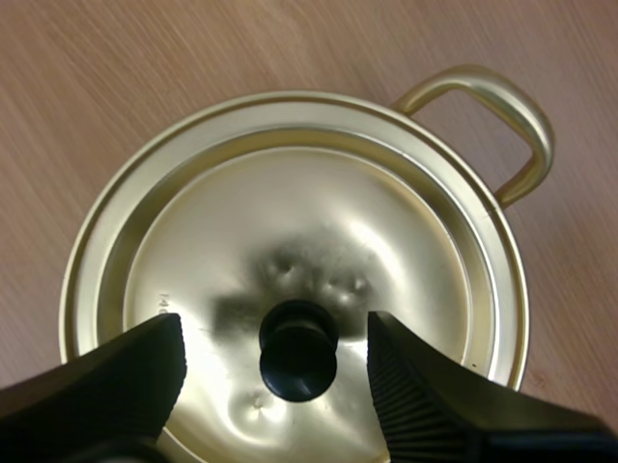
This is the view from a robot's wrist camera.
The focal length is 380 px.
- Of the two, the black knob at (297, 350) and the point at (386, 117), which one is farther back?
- The point at (386, 117).
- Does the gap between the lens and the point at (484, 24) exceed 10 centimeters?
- Yep.
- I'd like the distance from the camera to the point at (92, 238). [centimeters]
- 13.3 centimeters.
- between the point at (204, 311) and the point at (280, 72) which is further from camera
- The point at (280, 72).
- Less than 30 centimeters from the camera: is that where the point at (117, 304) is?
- Yep.
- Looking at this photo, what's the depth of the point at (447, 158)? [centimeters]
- 13.3 centimeters.
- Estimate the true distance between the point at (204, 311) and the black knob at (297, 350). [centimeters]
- 4.7 centimeters.
